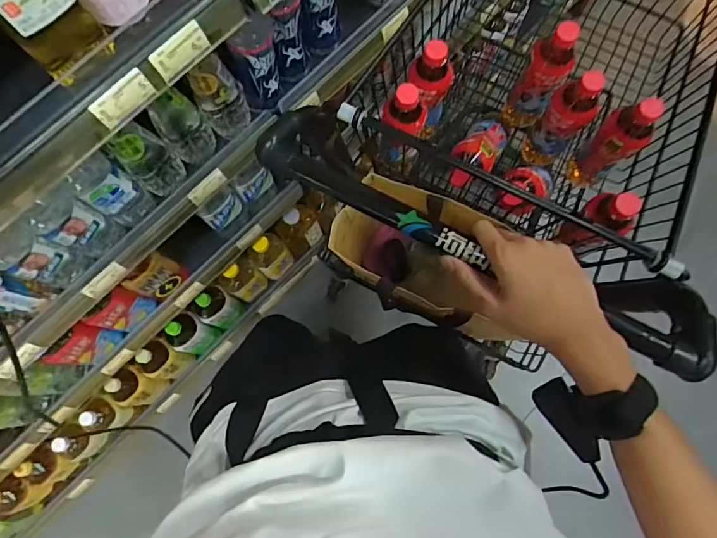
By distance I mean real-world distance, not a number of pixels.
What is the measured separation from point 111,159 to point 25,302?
0.236 metres

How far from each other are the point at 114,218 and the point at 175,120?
0.180 metres

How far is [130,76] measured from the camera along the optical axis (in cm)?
48.6

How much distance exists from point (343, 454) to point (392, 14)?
2.374ft

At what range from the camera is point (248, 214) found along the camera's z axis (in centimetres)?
97.6

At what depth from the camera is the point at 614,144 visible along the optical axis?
0.628m

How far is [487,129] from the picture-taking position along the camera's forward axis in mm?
717

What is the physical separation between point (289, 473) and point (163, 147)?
20.15 inches

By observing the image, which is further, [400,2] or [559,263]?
[400,2]

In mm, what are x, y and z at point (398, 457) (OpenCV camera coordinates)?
(31, 147, 363)

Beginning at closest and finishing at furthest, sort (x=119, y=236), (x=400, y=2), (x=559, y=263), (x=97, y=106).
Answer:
(x=559, y=263) < (x=97, y=106) < (x=119, y=236) < (x=400, y=2)

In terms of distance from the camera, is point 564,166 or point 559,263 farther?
point 564,166

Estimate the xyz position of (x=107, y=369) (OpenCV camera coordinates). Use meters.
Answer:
(-0.510, 0.205, 0.948)

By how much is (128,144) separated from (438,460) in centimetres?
52.4

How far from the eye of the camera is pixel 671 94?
0.721 metres

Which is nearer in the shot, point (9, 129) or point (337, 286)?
point (9, 129)

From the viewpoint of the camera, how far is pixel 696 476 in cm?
33.7

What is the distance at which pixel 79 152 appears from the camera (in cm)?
50.4

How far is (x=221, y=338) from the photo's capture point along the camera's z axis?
1.246 metres

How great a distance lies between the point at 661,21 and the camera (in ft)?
2.642

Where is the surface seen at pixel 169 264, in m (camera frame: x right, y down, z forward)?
(-0.358, -0.009, 0.883)

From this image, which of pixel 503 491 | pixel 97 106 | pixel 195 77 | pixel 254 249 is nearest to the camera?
pixel 503 491

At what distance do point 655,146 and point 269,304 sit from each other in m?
0.972
